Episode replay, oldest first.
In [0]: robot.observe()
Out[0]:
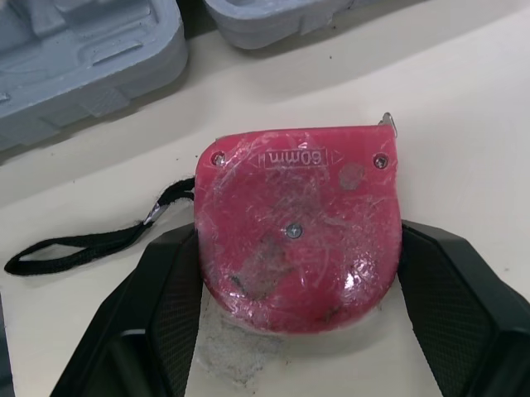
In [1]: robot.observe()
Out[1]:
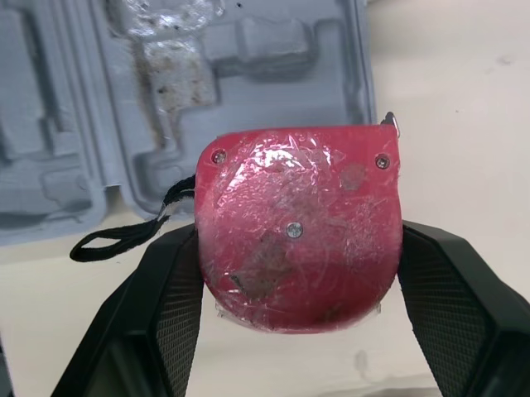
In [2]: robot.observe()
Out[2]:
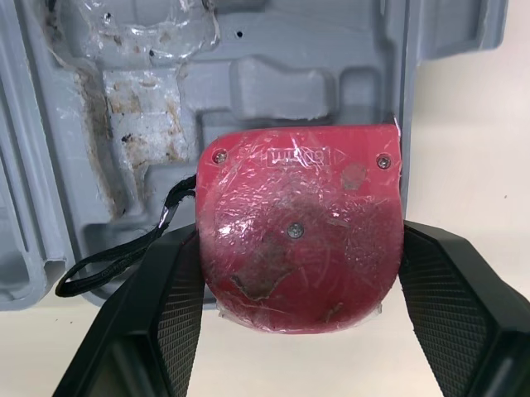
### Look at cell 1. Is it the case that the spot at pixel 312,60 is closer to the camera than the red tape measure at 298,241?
No.

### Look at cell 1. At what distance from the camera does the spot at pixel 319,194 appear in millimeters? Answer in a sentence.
The camera sees the spot at pixel 319,194 at a depth of 87mm.

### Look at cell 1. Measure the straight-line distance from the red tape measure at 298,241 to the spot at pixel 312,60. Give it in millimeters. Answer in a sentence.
The Euclidean distance from the red tape measure at 298,241 to the spot at pixel 312,60 measures 101mm.

